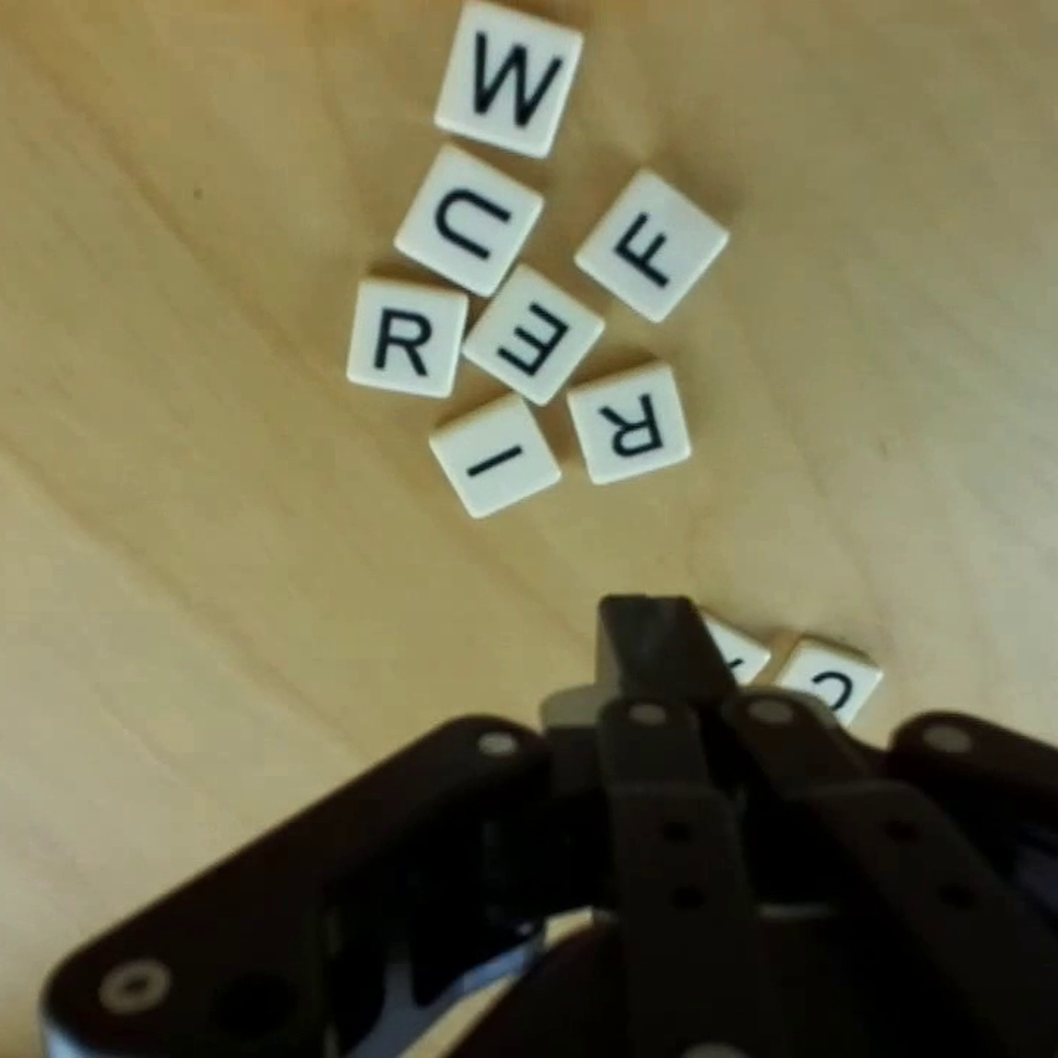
To grasp the white tile at pixel (659, 240), the gripper must open about 1.9cm.
